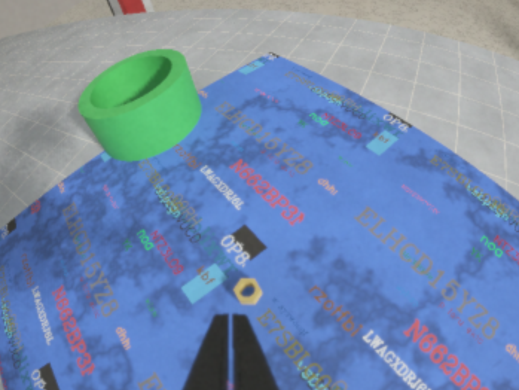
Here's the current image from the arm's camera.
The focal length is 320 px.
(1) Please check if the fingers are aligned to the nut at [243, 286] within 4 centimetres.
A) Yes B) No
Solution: A
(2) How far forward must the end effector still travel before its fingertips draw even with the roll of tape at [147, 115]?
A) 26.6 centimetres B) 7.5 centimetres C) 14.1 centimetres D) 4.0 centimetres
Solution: C
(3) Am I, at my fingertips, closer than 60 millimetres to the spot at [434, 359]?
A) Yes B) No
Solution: B
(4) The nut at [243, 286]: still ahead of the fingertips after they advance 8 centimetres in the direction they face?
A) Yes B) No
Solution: B
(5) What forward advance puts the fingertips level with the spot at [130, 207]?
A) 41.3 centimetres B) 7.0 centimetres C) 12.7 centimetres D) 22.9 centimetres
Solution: C
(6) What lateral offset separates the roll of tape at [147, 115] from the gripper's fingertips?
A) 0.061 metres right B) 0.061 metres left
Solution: B
